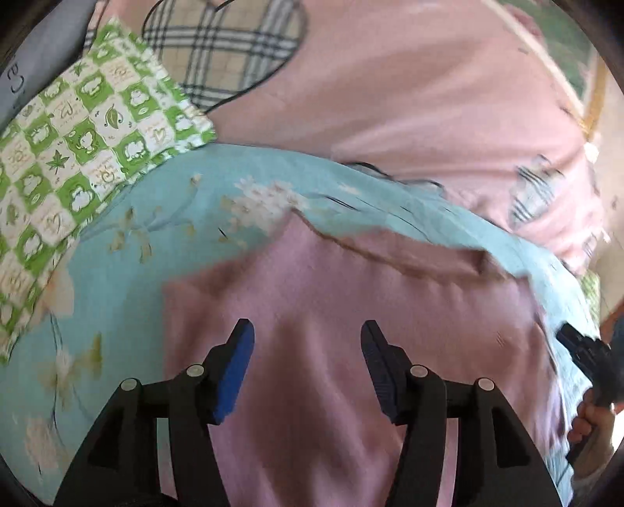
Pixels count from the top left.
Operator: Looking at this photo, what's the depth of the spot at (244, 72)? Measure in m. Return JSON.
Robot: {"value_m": 0.201}
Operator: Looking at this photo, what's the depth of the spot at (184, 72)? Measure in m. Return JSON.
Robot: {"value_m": 0.193}
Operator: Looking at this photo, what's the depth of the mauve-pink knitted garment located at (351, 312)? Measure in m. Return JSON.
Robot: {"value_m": 0.177}
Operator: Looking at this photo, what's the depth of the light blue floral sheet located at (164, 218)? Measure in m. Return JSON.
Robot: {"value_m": 0.182}
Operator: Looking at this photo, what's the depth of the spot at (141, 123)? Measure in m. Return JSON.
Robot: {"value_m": 0.174}
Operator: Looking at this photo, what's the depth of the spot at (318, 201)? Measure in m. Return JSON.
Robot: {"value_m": 0.238}
